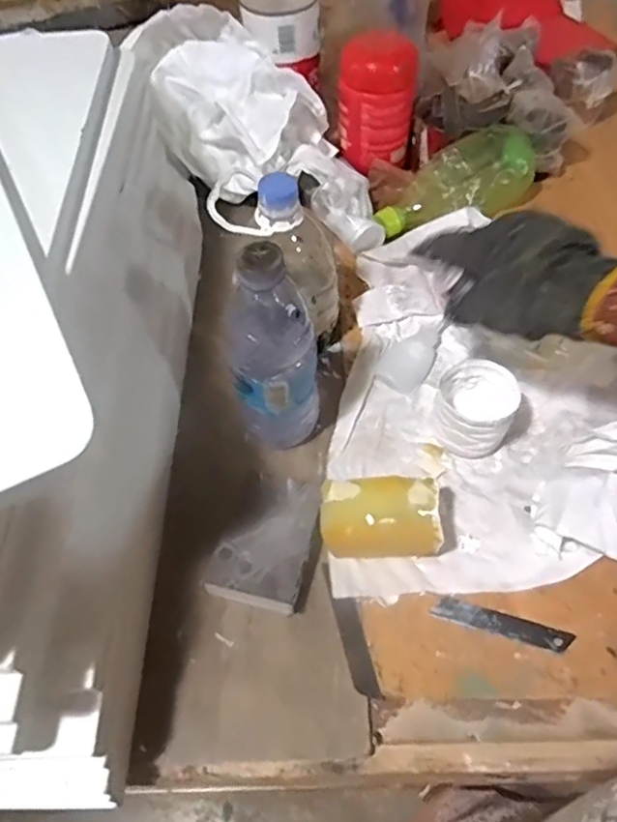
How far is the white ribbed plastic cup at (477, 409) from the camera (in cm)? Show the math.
Edges: (477, 359), (477, 458)
True size ≈ 8.4 cm
Size in the image = 458 − 359 = 99 px
Focal length ≈ 600 px
Distance = focal length × true size / size in the image = 600 × 8.4 / 99 = 50.9 cm
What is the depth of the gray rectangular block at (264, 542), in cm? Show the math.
Edges: (289, 479), (254, 607)
True size ≈ 10.3 cm
Size in the image = √((289 − 254)² + (607 − 479)²) = 133 px
Distance = focal length × true size / size in the image = 600 × 10.3 / 133 = 46.5 cm
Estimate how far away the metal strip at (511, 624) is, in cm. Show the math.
Edges: (435, 604), (570, 645)
True size ≈ 10.4 cm
Size in the image = √((570 − 435)² + (645 − 604)²) = 141 px
Distance = focal length × true size / size in the image = 600 × 10.4 / 141 = 44.3 cm
